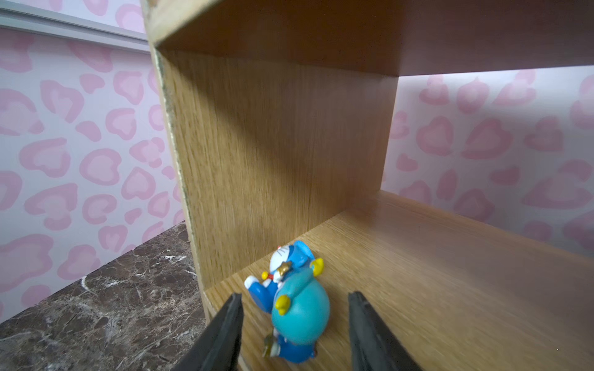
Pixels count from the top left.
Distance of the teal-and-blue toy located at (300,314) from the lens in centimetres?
10 cm
